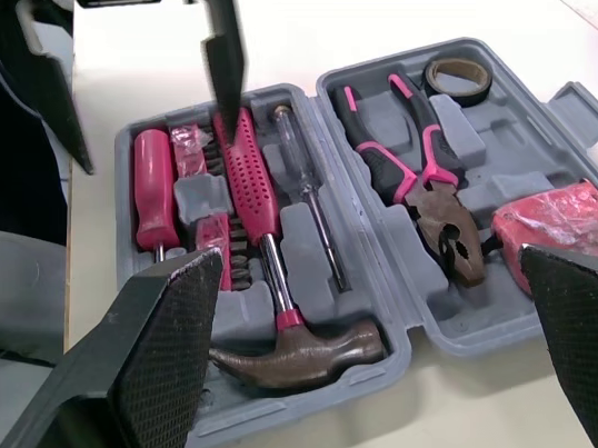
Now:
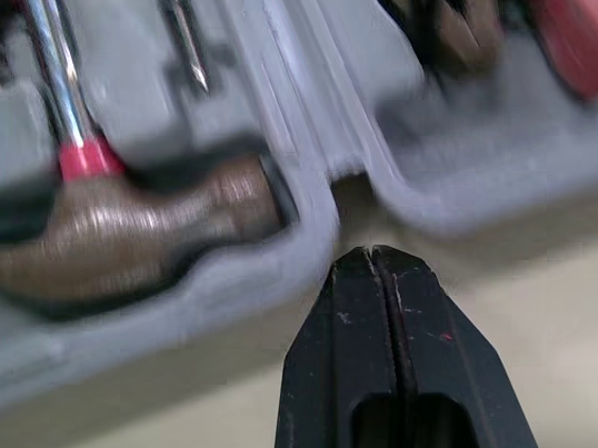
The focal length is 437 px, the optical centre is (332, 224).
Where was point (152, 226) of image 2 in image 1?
[324, 351]
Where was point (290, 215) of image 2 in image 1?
[389, 348]
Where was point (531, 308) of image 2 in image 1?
[512, 404]
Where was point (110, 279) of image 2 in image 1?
[303, 375]
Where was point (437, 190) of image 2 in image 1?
[457, 337]
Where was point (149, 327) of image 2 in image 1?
[325, 397]
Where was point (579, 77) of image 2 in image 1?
[524, 287]
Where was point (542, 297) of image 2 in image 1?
[518, 398]
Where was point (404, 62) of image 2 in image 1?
[439, 279]
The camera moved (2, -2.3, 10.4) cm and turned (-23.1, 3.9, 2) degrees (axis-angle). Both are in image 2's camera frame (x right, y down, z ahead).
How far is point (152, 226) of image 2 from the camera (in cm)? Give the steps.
In image 1: (324, 351)
Lens distortion: small
Corrected for the turn = (324, 351) rotated by (23.1, -3.9, -2) degrees = (296, 172)
Shift in x = 296 - 152 = 144 px
Pixels from centre = 296 - 332 = -36 px
Depth = (focal length * move right - pixels from centre * move ahead) / shift = (437 * 2 - (-36) * 10.4) / 144 = (874 - (-374.4)) / 144 = 1248.4 / 144 = 8.7 cm
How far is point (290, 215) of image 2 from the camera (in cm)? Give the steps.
In image 1: (389, 348)
Lens distortion: small
Corrected for the turn = (389, 348) rotated by (23.1, -3.9, -2) degrees = (358, 167)
Shift in x = 358 - 290 = 68 px
Pixels from centre = 358 - 332 = 26 px
Depth = (focal length * move right - pixels from centre * move ahead) / shift = (437 * 2 - 26 * 10.4) / 68 = (874 - 270.4) / 68 = 603.6 / 68 = 8.9 cm
